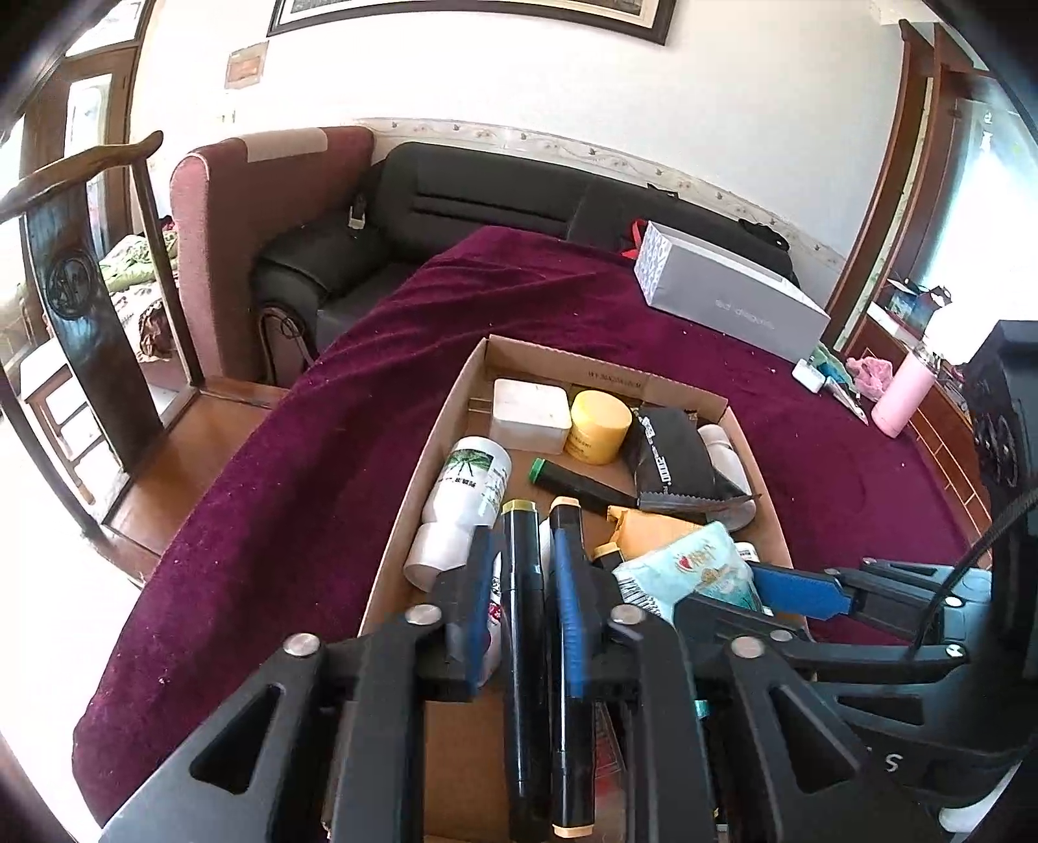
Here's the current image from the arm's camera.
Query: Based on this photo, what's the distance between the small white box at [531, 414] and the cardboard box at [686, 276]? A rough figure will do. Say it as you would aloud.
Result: Three hundred sixty-two millimetres
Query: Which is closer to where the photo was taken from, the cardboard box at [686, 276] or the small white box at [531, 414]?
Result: The small white box
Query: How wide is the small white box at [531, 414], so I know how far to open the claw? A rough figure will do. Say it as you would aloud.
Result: Forty-eight millimetres
